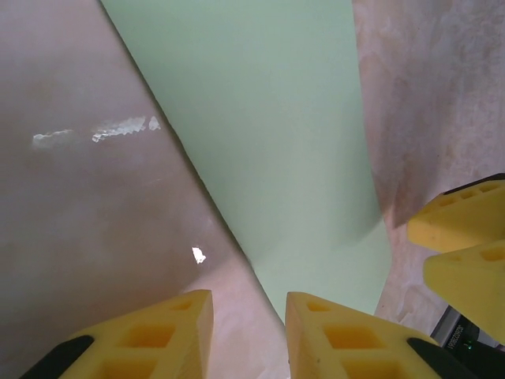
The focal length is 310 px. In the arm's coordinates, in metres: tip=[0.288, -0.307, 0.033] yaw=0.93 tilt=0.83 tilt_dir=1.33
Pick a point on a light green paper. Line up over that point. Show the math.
Light green paper: at (253, 79)
Going straight down, the gripper lands at: (212, 285)
Error right in the picture ≈ 0.018 m
Error up in the picture ≈ 0.070 m
Picture right, in the arm's axes = (cos(yaw), sin(yaw)) = (cos(0.93), sin(0.93)) = (0.598, 0.802)
Picture up, in the arm's axes = (-sin(yaw), cos(yaw)) = (-0.802, 0.598)
Move = error right * picture right + error up * picture up = 0.018 * (0.598, 0.802) + 0.070 * (-0.802, 0.598) = (-0.045, 0.056) m
New position = tip + move = (0.288, -0.307) + (-0.045, 0.056) = (0.243, -0.251) m
Length of the move = sqrt((-0.045)^2 + 0.056^2) = 0.072 m
Lined up before moving (within 0.02 m)? 0.072 >= 0.02, so no
